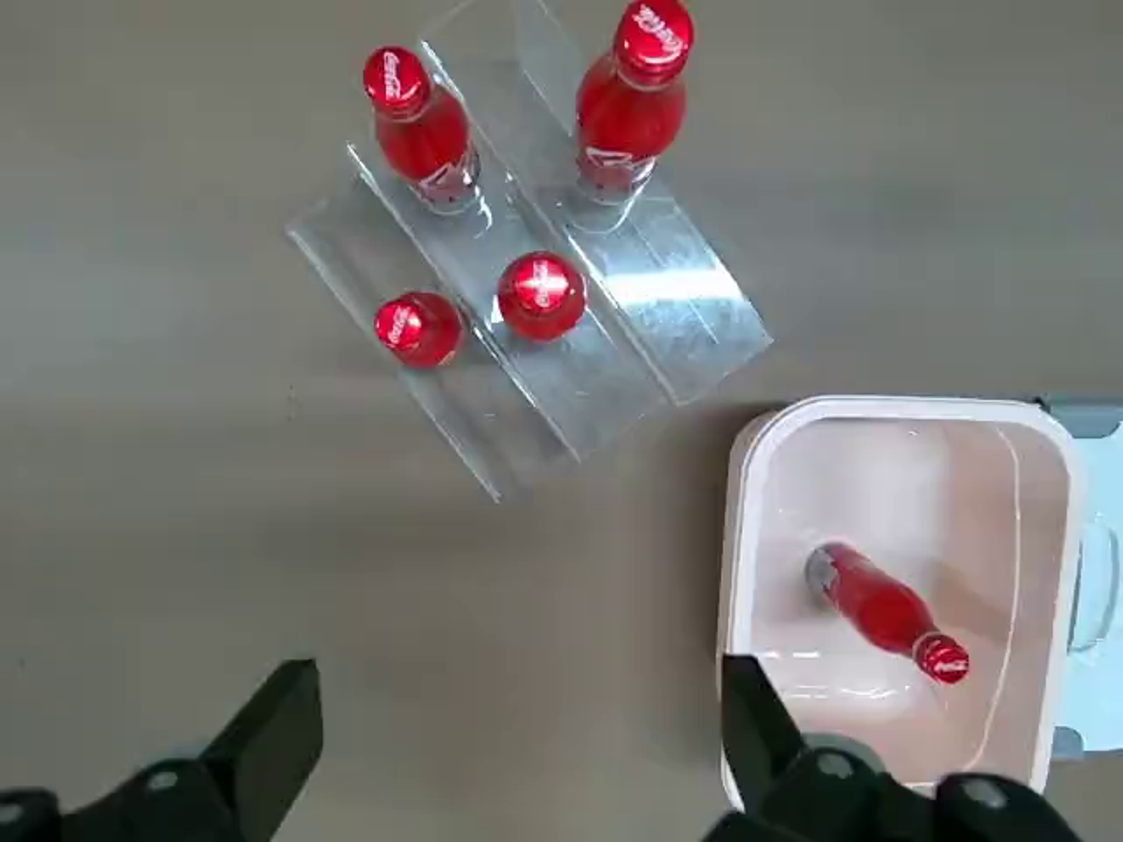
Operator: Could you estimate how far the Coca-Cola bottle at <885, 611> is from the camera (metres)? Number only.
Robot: 0.493
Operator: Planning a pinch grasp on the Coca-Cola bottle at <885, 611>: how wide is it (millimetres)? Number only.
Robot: 52
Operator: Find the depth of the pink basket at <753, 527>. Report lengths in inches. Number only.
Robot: 18.2
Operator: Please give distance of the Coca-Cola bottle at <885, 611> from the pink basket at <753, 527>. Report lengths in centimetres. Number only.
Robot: 12.8
